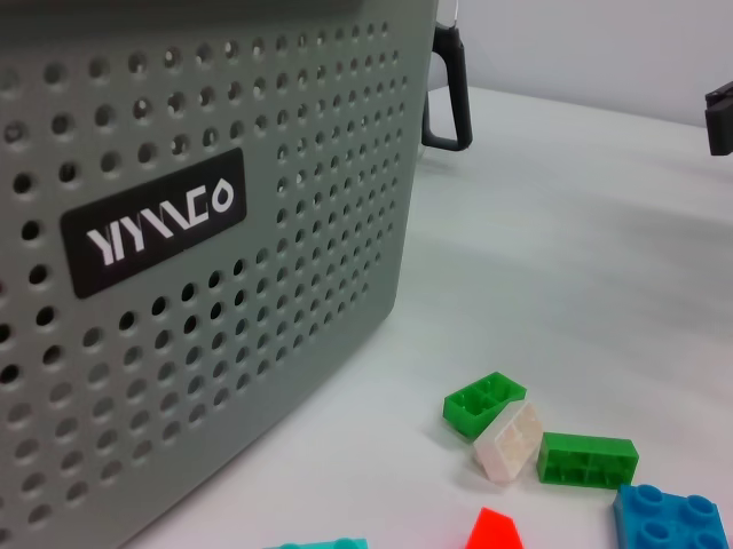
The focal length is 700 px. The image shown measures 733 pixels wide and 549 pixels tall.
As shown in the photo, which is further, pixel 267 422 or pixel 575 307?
pixel 575 307

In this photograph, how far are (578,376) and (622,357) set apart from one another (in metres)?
0.031

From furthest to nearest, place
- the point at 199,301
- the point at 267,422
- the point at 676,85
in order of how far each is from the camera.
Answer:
the point at 676,85 > the point at 267,422 > the point at 199,301

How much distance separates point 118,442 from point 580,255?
1.062 feet

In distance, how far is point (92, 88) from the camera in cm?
14.6

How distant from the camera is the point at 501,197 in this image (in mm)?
522

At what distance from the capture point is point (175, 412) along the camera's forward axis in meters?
0.200

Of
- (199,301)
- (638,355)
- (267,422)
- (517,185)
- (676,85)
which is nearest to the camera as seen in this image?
(199,301)

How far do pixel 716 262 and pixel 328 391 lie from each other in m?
0.284

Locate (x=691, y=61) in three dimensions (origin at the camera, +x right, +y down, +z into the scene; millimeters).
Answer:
(370, -243, 785)

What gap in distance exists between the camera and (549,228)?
0.471 metres

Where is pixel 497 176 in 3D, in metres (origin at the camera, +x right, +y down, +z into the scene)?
(0.112, -0.083, 0.565)

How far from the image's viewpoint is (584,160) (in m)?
0.623

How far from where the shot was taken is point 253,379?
23.0cm

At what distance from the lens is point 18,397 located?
15.4 cm

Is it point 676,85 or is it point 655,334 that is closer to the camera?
point 655,334

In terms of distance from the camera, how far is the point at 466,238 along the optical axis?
44.5 cm

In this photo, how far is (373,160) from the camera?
26.4 cm

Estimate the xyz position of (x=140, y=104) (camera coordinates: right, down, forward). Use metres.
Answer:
(-0.049, -0.039, 0.158)

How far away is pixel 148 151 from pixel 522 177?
1.458 feet

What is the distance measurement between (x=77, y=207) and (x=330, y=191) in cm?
10.7

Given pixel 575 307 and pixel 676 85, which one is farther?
pixel 676 85

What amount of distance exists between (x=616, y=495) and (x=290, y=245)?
0.140 metres
